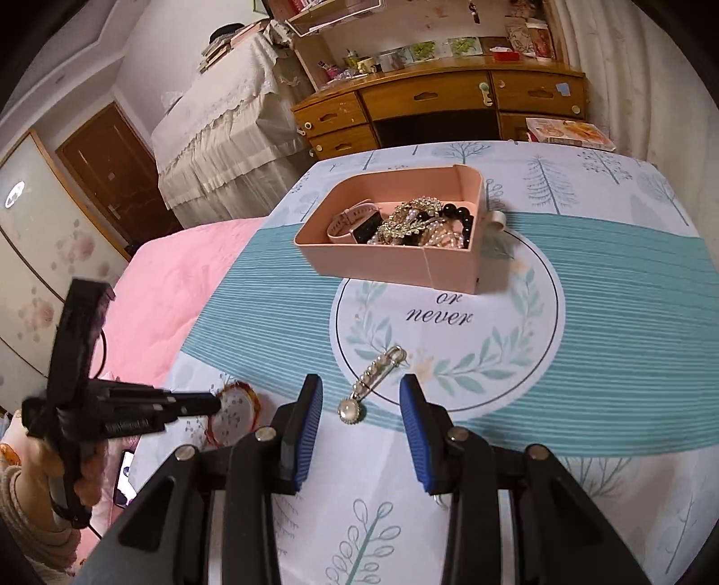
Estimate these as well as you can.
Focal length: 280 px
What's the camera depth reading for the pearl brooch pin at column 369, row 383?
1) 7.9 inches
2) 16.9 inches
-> 1)
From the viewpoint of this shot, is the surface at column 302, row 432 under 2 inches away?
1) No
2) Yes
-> 1)
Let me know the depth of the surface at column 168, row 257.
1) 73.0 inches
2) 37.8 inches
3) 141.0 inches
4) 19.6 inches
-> 2)
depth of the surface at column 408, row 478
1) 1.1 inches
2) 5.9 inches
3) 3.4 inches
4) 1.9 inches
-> 2)
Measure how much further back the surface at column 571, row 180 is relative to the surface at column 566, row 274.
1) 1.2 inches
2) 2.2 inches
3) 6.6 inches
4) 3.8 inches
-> 2)
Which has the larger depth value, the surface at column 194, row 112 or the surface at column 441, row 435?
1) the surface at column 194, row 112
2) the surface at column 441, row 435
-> 1)
